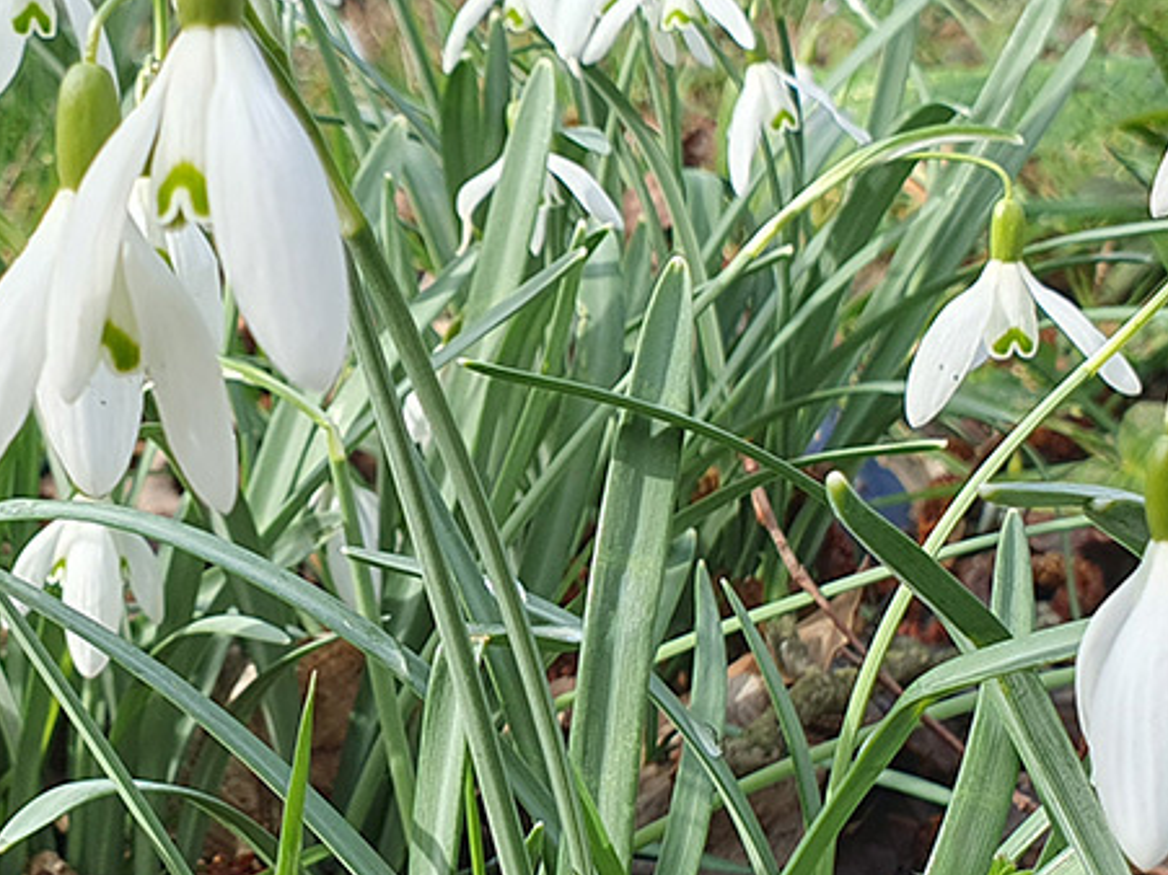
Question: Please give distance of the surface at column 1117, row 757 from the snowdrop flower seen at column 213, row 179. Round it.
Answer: about 8 centimetres

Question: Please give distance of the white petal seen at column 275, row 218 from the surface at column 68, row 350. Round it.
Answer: about 2 centimetres

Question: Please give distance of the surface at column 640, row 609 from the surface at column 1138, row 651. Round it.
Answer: about 8 centimetres

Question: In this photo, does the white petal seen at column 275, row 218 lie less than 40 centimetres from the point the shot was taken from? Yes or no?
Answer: yes

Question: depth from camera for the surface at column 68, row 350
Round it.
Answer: about 20 centimetres

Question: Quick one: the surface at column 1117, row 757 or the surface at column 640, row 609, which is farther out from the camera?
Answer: the surface at column 640, row 609

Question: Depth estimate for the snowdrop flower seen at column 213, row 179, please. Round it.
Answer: about 20 centimetres

